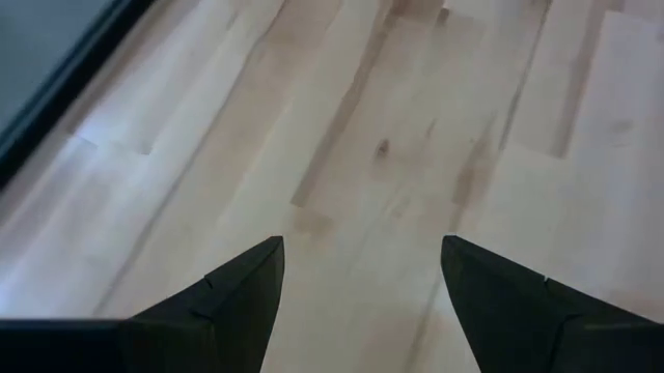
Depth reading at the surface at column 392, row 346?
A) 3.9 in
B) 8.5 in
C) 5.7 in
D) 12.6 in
B)
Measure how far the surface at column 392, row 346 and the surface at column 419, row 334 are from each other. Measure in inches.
0.8 in
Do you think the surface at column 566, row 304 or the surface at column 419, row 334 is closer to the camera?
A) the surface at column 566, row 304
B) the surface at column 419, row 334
A)
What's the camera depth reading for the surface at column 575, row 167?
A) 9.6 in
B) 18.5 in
A)
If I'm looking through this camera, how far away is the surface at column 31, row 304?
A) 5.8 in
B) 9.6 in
B)
